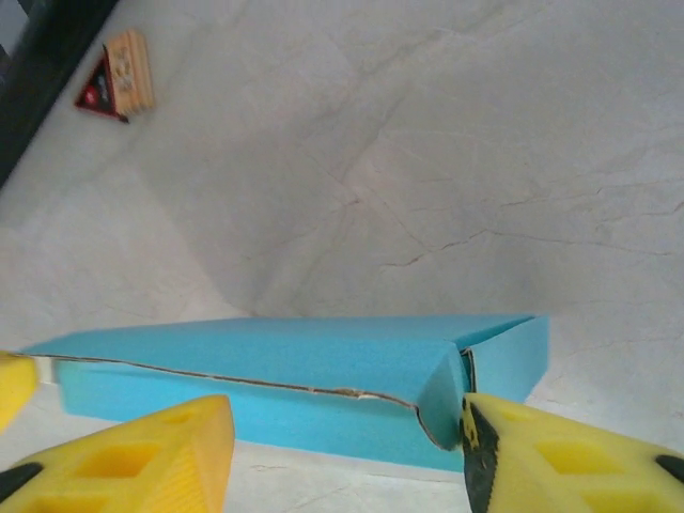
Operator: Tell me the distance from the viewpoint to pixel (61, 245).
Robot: 16.0 inches
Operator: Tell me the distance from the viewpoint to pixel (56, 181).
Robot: 15.9 inches
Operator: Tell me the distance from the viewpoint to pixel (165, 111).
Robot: 13.4 inches
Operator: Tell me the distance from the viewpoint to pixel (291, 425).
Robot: 4.8 inches
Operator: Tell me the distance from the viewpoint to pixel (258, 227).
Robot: 12.3 inches
